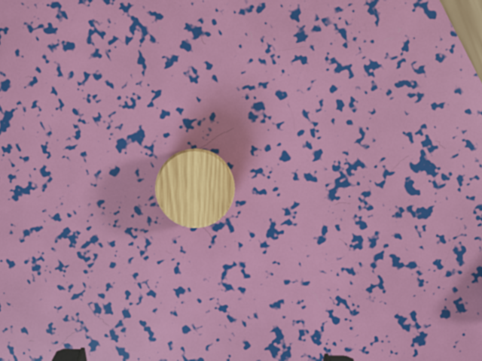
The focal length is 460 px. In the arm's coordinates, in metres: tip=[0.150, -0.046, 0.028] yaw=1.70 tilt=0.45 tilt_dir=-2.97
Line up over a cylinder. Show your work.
Cylinder: at (194, 188)
Going straight down, the gripper lands at: (209, 262)
Offset right in the picture ≈ -0.008 m
Offset up in the picture ≈ 0.041 m
Picture right, in the arm's axes = (cos(yaw), sin(yaw)) = (cos(1.70), sin(1.70)) = (-0.129, 0.992)
Picture up, in the arm's axes = (-sin(yaw), cos(yaw)) = (-0.992, -0.129)
Move = offset right * picture right + offset up * picture up = -0.008 * (-0.129, 0.992) + 0.041 * (-0.992, -0.129) = (-0.040, -0.013) m
Target = tip + move = (0.150, -0.046) + (-0.040, -0.013) = (0.110, -0.059) m
Distance to move = sqrt((-0.040)^2 + (-0.013)^2) = 0.042 m
Already lined up (within 0.02 m)? 0.042 >= 0.02, so no
